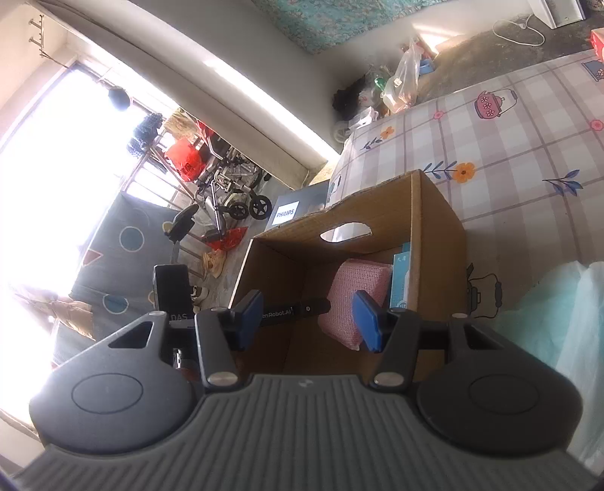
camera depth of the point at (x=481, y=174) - 32.9 cm
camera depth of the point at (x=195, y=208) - 211.6 cm
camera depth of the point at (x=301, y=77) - 161.7 cm
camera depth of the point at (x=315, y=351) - 38.9 cm
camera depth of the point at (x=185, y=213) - 204.6 cm
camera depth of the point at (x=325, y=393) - 5.3 cm
